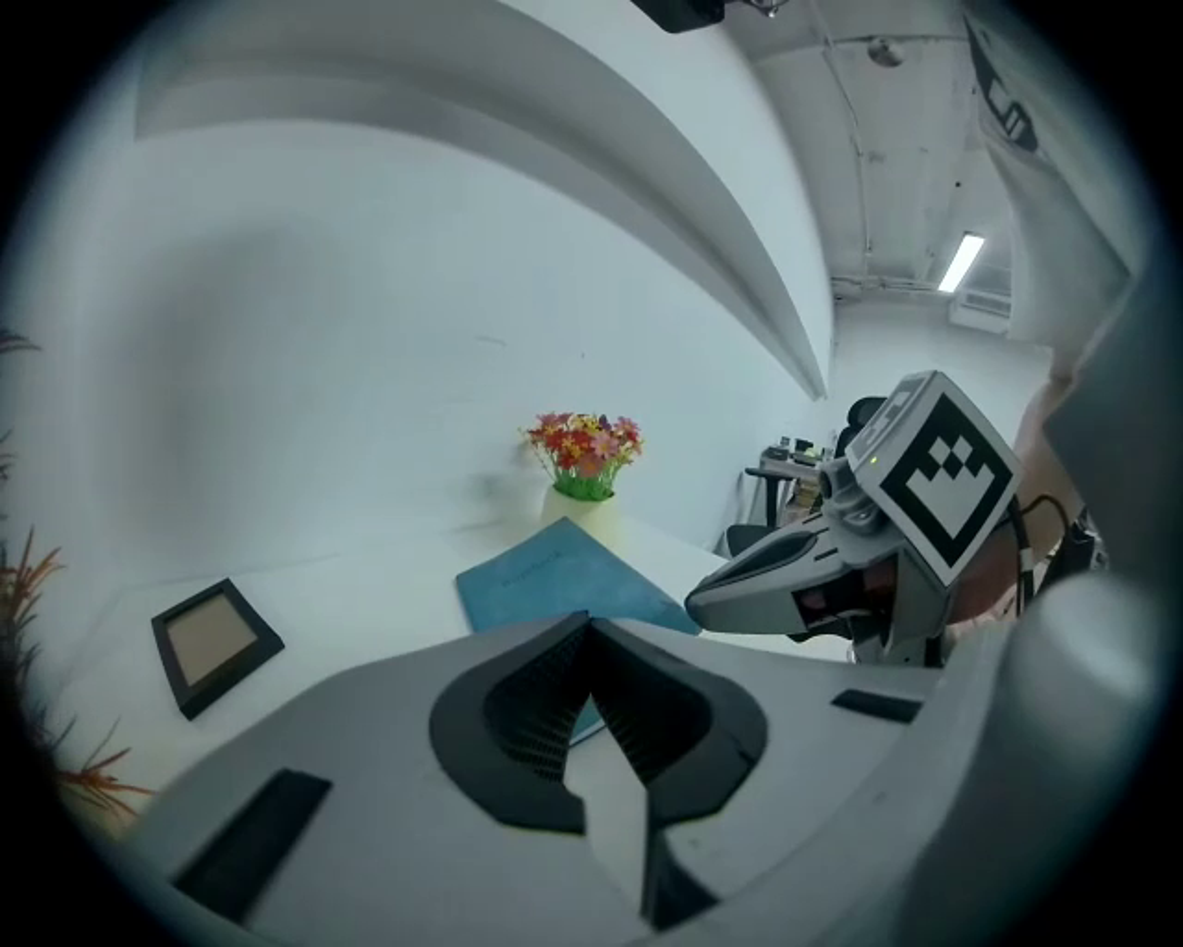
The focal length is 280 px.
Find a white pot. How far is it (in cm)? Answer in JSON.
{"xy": [594, 518], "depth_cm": 35.6}
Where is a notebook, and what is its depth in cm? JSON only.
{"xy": [557, 574], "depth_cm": 26.0}
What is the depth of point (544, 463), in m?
0.450
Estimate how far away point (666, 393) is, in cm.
64.8
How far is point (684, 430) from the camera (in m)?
0.748
